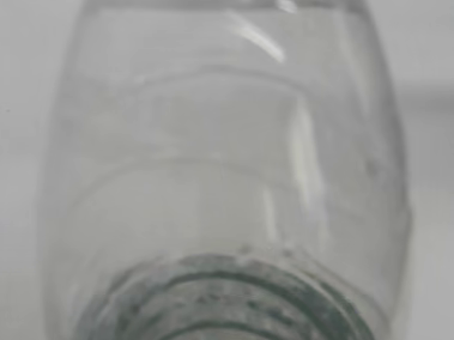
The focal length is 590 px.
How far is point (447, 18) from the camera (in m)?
0.541
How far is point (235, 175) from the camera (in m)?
0.320
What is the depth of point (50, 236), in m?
0.275
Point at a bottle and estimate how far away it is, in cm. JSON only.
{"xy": [224, 208], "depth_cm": 29.4}
